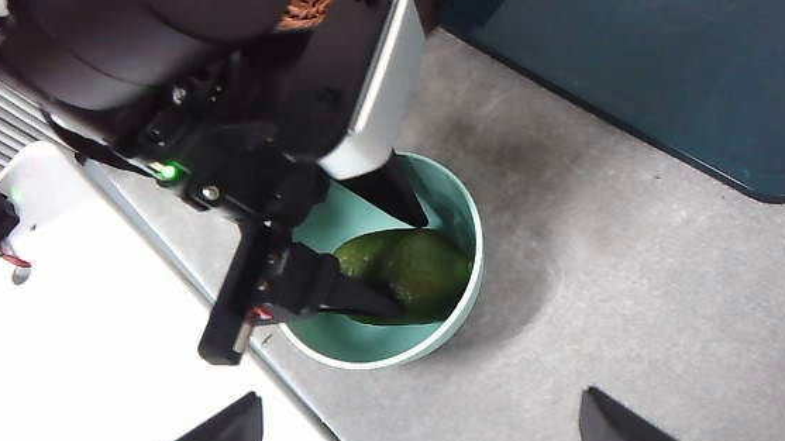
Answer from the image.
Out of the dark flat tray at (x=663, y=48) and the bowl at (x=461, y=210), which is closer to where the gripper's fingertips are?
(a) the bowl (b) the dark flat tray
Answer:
(a) the bowl
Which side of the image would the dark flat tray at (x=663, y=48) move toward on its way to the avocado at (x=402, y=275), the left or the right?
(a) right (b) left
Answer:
(b) left
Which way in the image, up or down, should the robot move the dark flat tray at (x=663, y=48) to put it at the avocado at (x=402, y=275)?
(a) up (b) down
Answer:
(b) down
